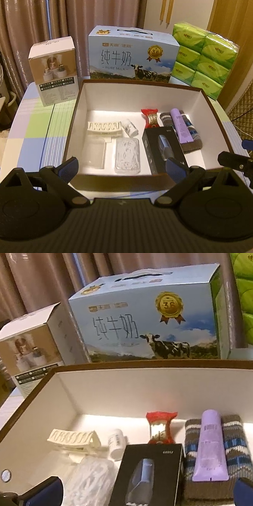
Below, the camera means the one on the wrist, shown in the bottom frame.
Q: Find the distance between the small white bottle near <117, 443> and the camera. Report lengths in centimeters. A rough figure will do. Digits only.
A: 39
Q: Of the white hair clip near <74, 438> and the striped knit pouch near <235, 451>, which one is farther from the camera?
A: white hair clip
